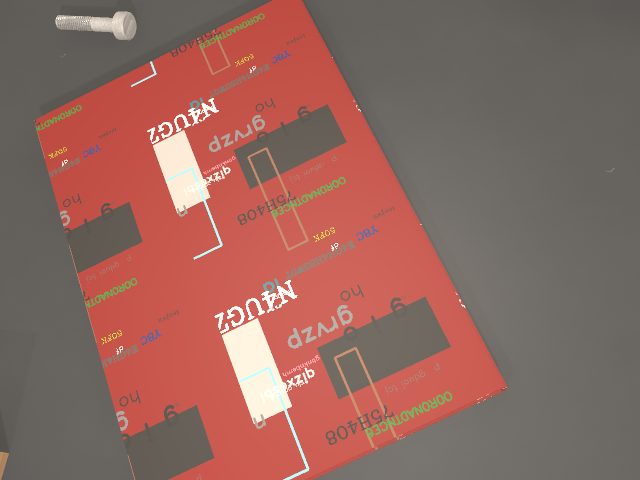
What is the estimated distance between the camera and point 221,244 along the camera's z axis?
1.094 ft

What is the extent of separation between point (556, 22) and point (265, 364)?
0.702 feet

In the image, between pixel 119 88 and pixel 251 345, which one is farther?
pixel 119 88

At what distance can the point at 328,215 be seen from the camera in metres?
0.33

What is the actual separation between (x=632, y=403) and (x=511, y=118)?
13.6 centimetres

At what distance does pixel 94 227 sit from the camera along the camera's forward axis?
0.35 m

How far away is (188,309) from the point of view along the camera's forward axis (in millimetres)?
325

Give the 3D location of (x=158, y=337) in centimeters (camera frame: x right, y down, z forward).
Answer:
(-7.3, 4.4, 32.4)

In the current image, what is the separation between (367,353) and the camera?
30.0 cm

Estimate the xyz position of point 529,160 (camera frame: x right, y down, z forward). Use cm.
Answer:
(9.5, -3.6, 32.5)

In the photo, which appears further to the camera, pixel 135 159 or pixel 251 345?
pixel 135 159

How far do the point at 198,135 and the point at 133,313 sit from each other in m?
0.09

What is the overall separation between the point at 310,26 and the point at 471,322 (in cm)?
17.3

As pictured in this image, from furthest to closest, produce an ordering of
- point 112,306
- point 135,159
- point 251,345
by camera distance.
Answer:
point 135,159, point 112,306, point 251,345

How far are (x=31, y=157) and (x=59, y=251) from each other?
0.06 metres

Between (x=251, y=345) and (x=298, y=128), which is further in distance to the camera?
(x=298, y=128)

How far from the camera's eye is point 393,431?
0.940ft

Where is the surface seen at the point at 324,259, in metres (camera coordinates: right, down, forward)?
(0.002, 0.009, 0.319)

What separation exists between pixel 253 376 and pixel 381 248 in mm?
78

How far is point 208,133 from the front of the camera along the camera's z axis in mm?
357

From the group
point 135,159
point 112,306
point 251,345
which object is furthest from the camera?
point 135,159

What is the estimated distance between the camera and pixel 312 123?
346 mm

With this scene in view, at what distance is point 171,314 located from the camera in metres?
0.33
